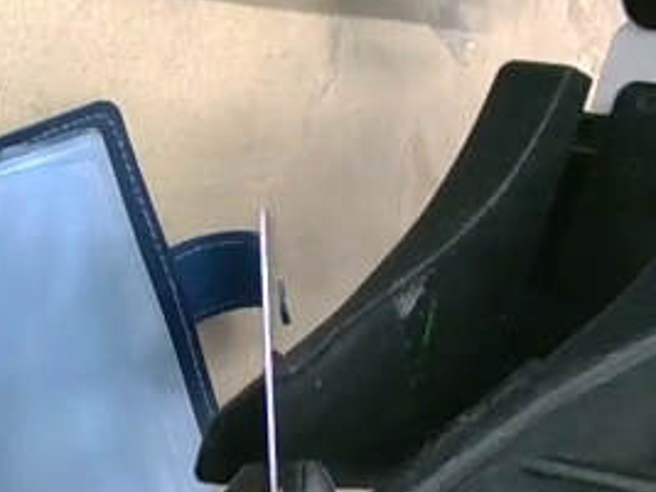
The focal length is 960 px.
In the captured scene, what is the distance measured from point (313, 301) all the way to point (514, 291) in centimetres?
10.6

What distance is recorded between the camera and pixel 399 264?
0.641ft

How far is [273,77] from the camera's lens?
11.50 inches

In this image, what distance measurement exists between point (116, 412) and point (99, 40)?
0.295ft

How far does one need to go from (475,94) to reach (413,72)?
0.049m

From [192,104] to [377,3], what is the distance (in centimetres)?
10.5

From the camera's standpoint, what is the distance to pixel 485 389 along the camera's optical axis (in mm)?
205

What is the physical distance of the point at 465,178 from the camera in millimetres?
210

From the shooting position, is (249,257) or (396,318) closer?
(396,318)

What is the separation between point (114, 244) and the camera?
0.221 m

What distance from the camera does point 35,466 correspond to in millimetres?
200

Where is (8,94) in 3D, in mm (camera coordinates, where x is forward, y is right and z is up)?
(214, -70, 33)

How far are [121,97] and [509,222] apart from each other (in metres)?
0.103

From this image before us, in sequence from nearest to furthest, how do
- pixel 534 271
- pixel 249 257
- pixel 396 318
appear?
pixel 396 318 < pixel 534 271 < pixel 249 257

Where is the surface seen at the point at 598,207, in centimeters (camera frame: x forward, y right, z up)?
(21.1, 5.9, 0.8)

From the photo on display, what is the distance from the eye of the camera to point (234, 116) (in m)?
0.276

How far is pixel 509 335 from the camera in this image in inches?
8.18

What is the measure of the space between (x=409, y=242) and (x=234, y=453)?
60 mm

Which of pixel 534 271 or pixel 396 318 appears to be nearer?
pixel 396 318

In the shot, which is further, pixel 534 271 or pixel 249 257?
pixel 249 257

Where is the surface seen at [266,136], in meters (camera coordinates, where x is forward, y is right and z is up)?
(0.287, -0.018, 0.032)

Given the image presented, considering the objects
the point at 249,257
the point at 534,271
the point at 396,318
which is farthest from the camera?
the point at 249,257

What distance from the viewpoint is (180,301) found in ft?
0.788
